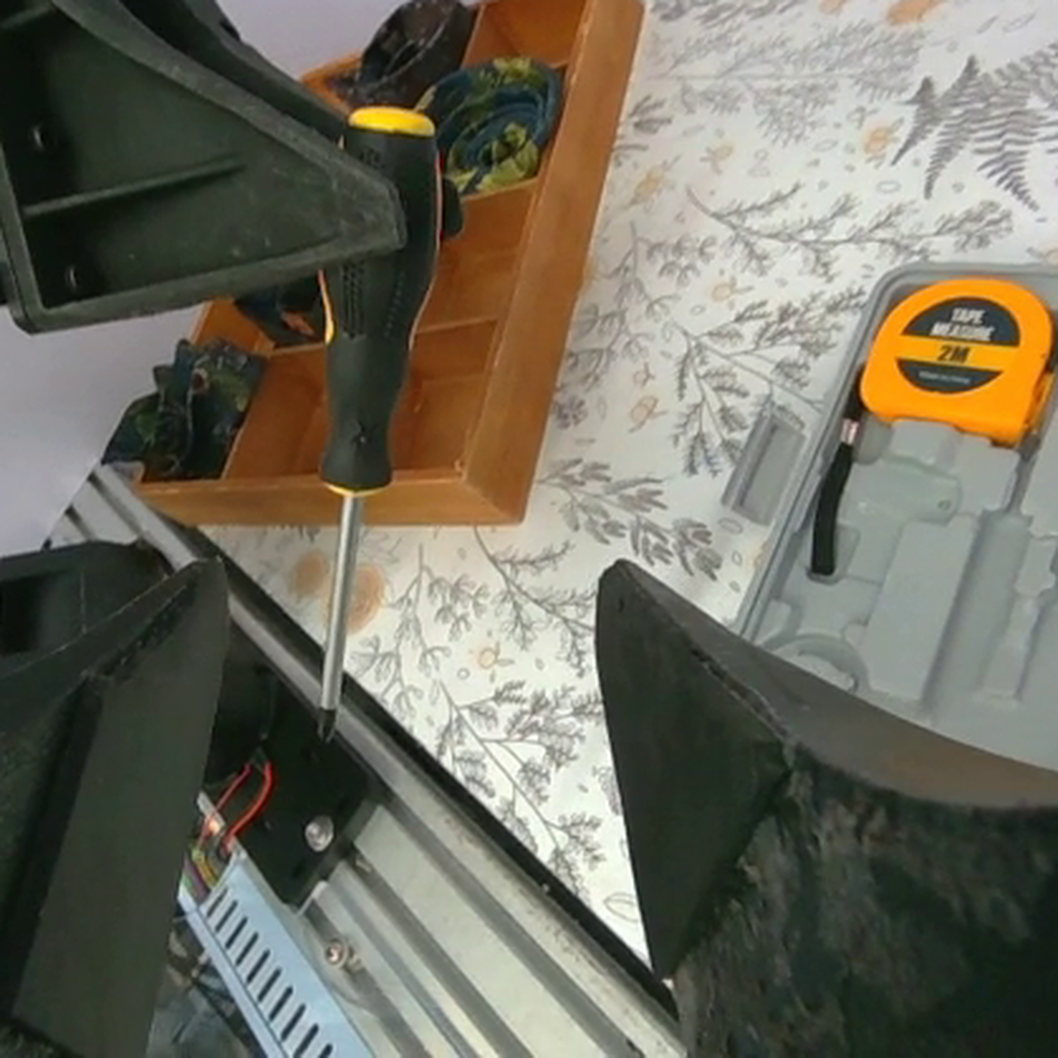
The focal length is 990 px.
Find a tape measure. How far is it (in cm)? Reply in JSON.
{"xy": [968, 349], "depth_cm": 34.6}
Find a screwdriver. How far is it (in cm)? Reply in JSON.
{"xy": [380, 294], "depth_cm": 20.4}
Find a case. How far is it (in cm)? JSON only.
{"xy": [1013, 602], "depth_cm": 31.5}
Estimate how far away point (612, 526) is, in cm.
43.7
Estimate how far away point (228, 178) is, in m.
0.20
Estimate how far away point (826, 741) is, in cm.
8.0
